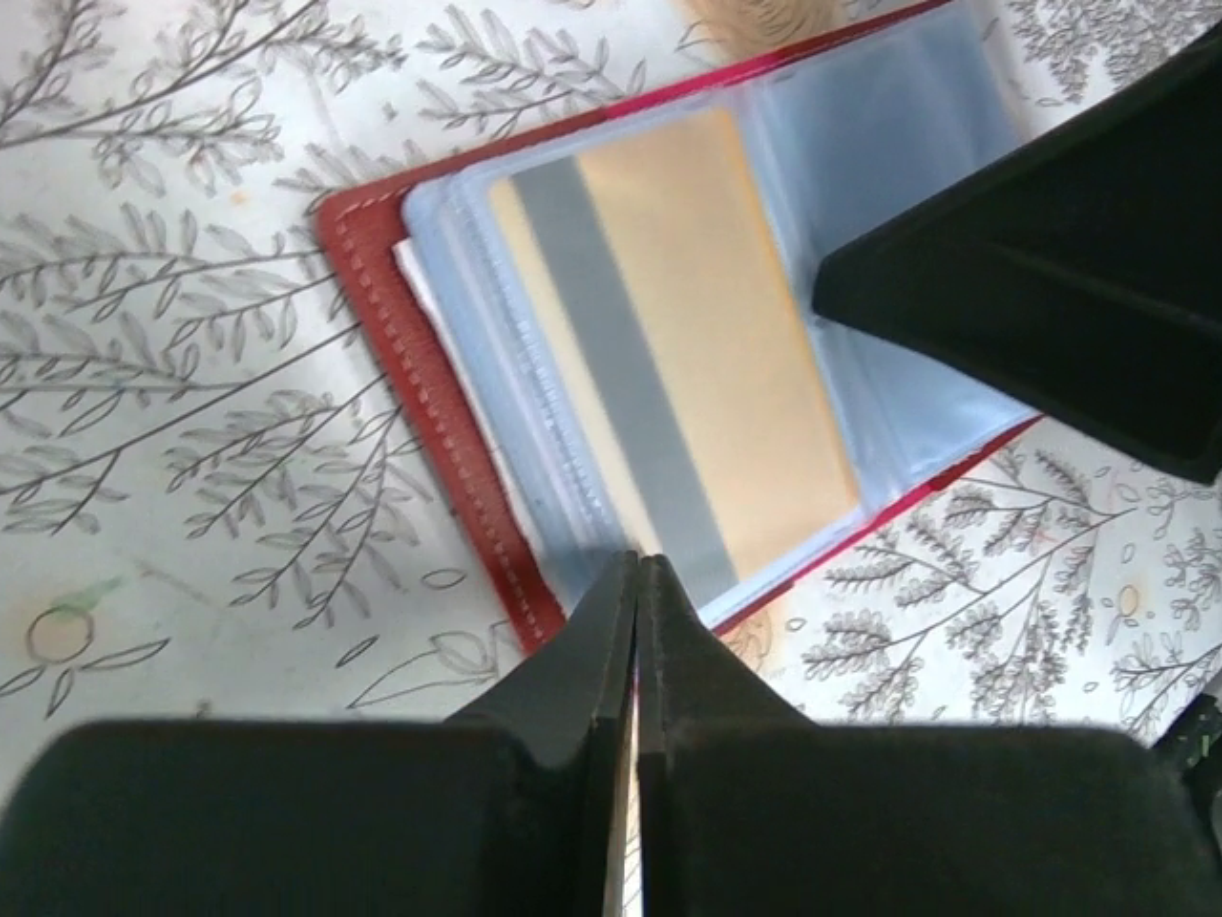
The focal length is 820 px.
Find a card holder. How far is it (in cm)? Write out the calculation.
Location: (823, 144)
Edge pixels: (683, 101), (833, 544)
Apparent size = √((833 − 683)² + (544 − 101)²) = 468 px
True size ≈ 9.5 cm
Distance = focal length × true size ÷ apparent size = 820 × 9.5 ÷ 468 = 16.6 cm
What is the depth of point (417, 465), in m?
0.144
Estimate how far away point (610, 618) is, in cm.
10.9
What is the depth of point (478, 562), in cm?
14.9
